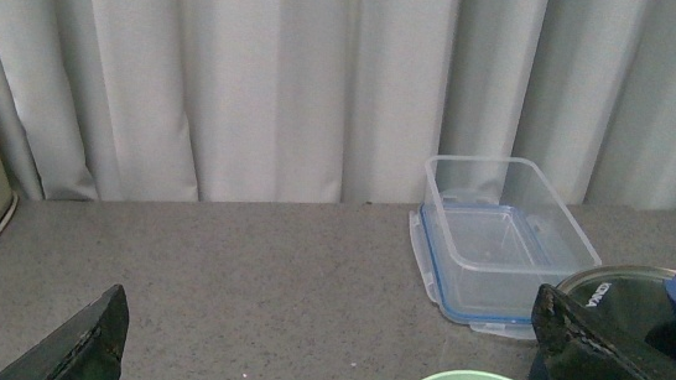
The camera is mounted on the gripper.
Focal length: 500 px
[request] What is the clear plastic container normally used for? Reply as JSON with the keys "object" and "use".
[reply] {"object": "clear plastic container", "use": "storing food"}
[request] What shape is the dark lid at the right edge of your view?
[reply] Round
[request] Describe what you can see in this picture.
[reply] A clear plastic container with a blue-edged lid beneath it sits on a grey-brown surface in front of a pale curtain, with a dark round lid at the right, part of a green rim at the bottom and two dark gripper fingers at the lower corners.
[request] How far is it, along the gripper's heading, from the fingertips to the dark round lid at pixel <624, 286>, in metres?
[reply] 0.210 m
[request] sideways offset the dark round lid at pixel <624, 286> vs gripper
Answer in metres.
[reply] 0.254 m to the right
